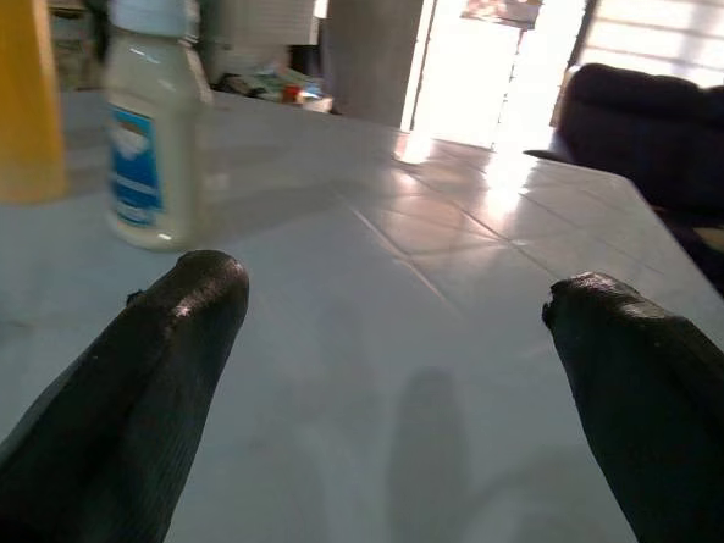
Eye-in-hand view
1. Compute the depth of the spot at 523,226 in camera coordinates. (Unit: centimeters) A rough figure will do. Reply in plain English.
Around 45 centimeters.
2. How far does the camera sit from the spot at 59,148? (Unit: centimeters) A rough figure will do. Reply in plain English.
Approximately 32 centimeters.
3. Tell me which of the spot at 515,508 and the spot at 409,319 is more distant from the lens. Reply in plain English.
The more distant is the spot at 409,319.
